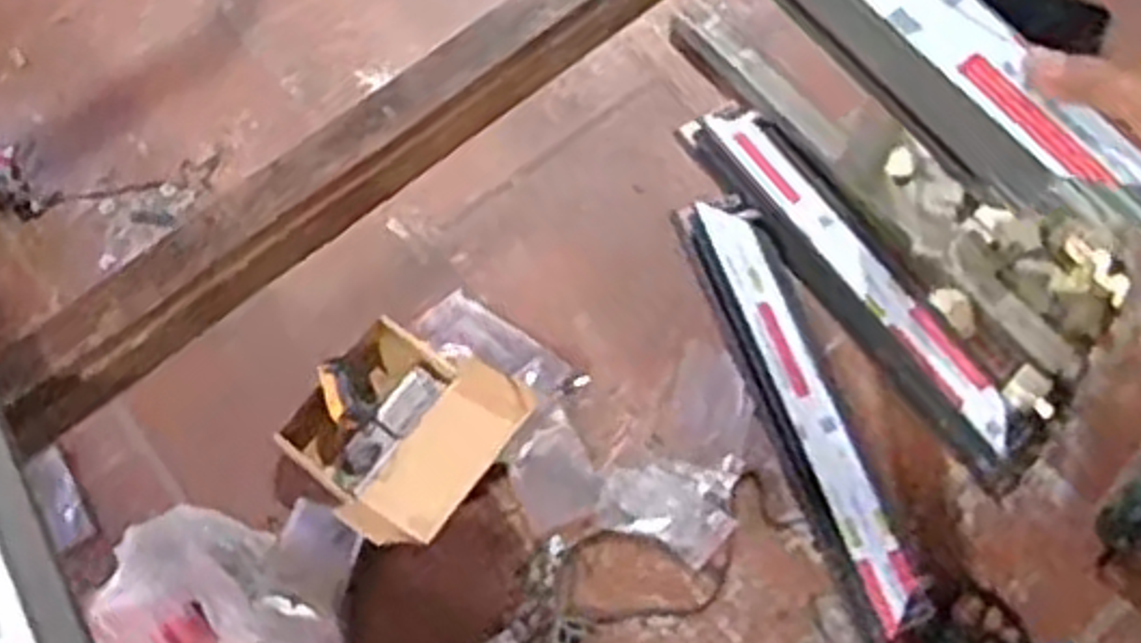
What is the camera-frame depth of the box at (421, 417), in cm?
145.5
